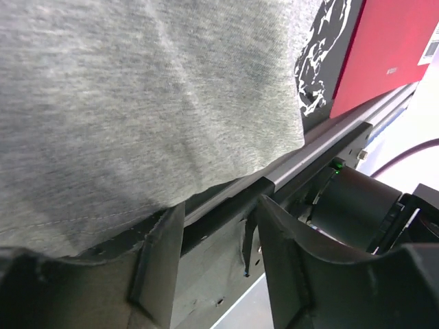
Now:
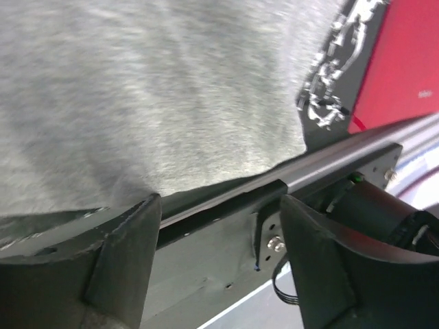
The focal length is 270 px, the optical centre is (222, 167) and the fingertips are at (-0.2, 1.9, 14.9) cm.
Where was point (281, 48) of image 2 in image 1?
[289, 26]
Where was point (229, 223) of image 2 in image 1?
[217, 237]
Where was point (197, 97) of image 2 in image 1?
[182, 96]
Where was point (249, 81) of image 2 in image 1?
[247, 70]
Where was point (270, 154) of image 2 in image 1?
[266, 153]
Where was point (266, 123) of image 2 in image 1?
[264, 120]
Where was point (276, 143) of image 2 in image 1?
[273, 141]
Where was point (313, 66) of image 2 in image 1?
[303, 47]
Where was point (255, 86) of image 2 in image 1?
[255, 76]
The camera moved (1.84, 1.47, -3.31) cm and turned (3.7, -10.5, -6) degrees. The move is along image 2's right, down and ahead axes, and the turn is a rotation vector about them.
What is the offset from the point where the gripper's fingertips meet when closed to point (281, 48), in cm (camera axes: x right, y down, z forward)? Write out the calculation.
Same point in image 1: (289, 26)
Lens distortion: small
Corrected for the turn = (289, 26) rotated by (-3.7, 10.5, 6) degrees = (356, 49)
Parallax in x = 356 - 281 = 75 px
Pixels from centre = 356 - 222 = 134 px
Depth = (focal length * move right - pixels from centre * move ahead) / parallax = (270 * 1.84 - 134 * (-3.31)) / 75 = (496.8 - (-443.54)) / 75 = 940.34 / 75 = 12.5 cm
Right of the camera = (x - centre x) * depth / focal length = (281 - 222) * 12.5 / 270 = 2.7 cm
Down from the camera = (y - centre y) * depth / focal length = (48 - 167) * 12.5 / 270 = -5.5 cm
From the fingertips = (right, down, depth) - fingertips = (2.7, -5.5, 12.5) - (-0.2, 1.9, 14.9) = (2.9, -7.4, -2.4) cm
If I closed now, would that point be between the fingertips? no
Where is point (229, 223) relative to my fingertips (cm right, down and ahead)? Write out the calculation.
Same point in image 1: (217, 237)
Lens distortion: small
Corrected for the turn = (217, 237) rotated by (-3.7, 10.5, 6) degrees = (259, 259)
Parallax in y = 259 - 223 = 36 px
Pixels from centre = 259 - 167 = 92 px
Depth = (focal length * move down - pixels from centre * move ahead) / parallax = (270 * 1.47 - 92 * (-3.31)) / 36 = (396.9 - (-304.52)) / 36 = 701.42 / 36 = 19.5 cm
Right of the camera = (x - centre x) * depth / focal length = (229 - 222) * 19.5 / 270 = 0.5 cm
Down from the camera = (y - centre y) * depth / focal length = (223 - 167) * 19.5 / 270 = 4.0 cm
From the fingertips = (right, down, depth) - fingertips = (0.5, 4.0, 19.5) - (-0.2, 1.9, 14.9) = (0.7, 2.1, 4.6) cm
If I closed now, would that point be between the fingertips? no
